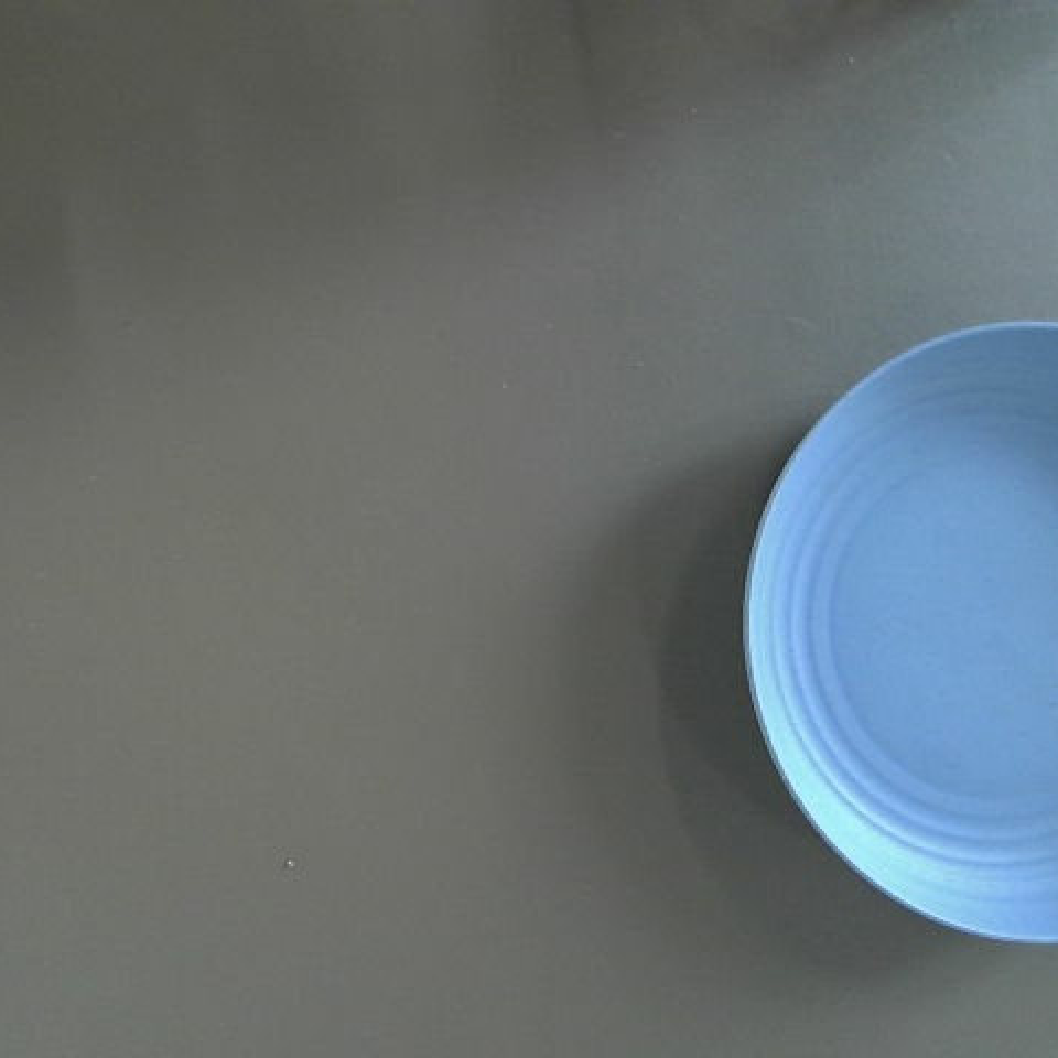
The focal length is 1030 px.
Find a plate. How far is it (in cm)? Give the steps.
Location: (942, 642)
Edge pixels: (913, 349), (913, 911)
Apparent span = 911 − 349 = 562 px
Actual span ≈ 20.0 cm
Distance from the camera = focal length × actual span / apparent span = 1030 × 20.0 / 562 = 36.7 cm
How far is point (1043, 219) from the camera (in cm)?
40.8
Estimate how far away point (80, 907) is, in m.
0.368
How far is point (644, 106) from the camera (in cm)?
39.9
